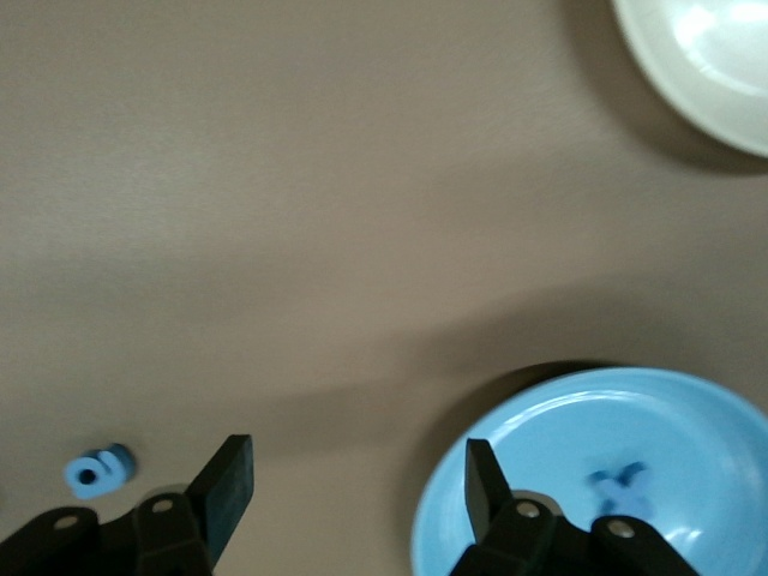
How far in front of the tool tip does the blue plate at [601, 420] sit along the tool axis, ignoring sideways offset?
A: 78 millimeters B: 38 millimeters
A
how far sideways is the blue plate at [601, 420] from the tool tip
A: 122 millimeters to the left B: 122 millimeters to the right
B
